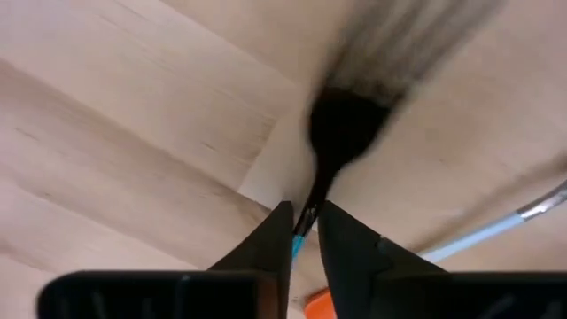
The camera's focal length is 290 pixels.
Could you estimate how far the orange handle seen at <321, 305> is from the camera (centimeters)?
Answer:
Approximately 12.3 cm.
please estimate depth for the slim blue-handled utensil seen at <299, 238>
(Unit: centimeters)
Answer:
Approximately 10.4 cm.
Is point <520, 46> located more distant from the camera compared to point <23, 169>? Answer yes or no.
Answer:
No.
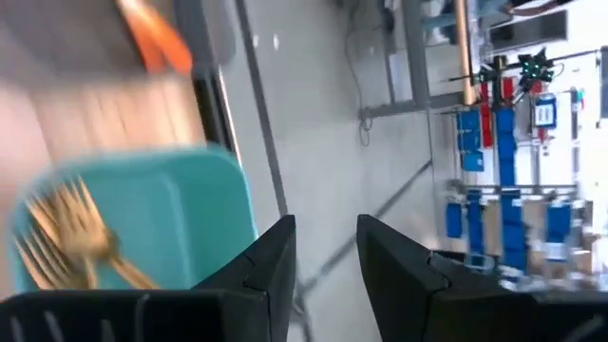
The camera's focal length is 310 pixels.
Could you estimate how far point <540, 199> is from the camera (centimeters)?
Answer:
Approximately 439.9 cm.
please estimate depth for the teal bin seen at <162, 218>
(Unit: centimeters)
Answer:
Approximately 26.9 cm.
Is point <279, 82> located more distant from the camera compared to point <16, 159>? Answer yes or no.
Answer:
Yes.
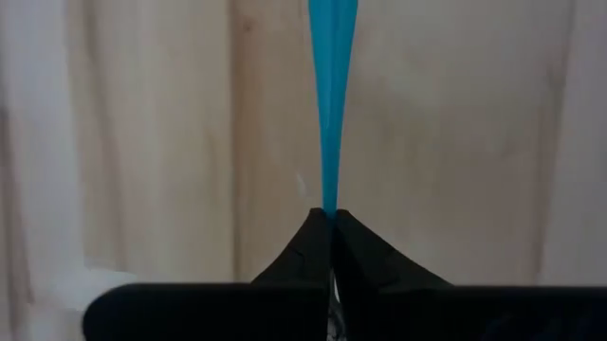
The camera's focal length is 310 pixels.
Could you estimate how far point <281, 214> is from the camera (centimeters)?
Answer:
Approximately 14.9 cm.
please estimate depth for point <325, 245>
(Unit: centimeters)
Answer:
Approximately 7.6 cm.
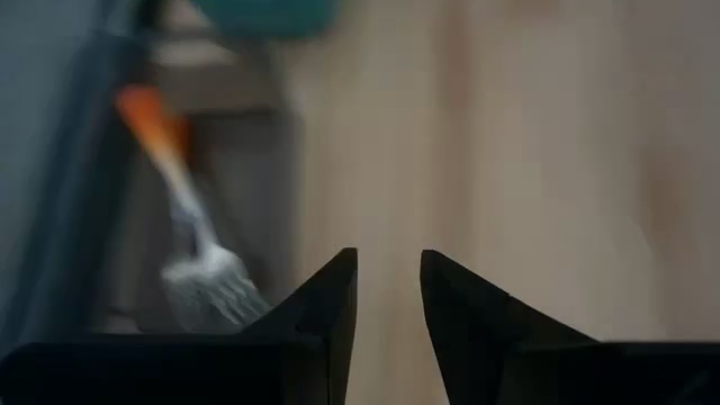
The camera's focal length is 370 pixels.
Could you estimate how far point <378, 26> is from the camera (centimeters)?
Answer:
Approximately 29.6 cm.
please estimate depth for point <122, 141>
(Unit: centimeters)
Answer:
Approximately 28.5 cm.
